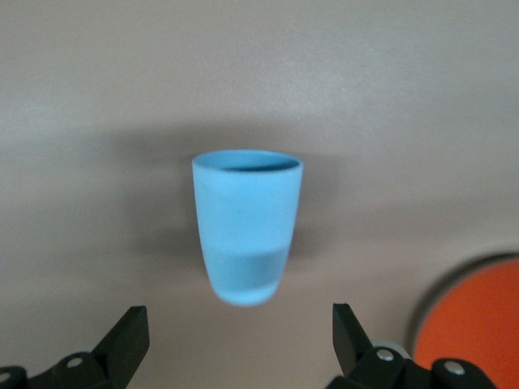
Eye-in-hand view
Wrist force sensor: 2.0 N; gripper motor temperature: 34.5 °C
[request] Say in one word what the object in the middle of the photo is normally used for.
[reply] Drinking
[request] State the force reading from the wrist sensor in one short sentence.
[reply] The wrist force sensor reads 2.0 N.
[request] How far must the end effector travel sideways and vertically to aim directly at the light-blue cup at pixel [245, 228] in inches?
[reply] Right 0.0 inches / up 1.3 inches
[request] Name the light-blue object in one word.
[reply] Cup
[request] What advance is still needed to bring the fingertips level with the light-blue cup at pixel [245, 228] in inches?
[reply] 2.1 inches
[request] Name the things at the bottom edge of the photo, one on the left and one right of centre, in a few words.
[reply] Black gripper fingers
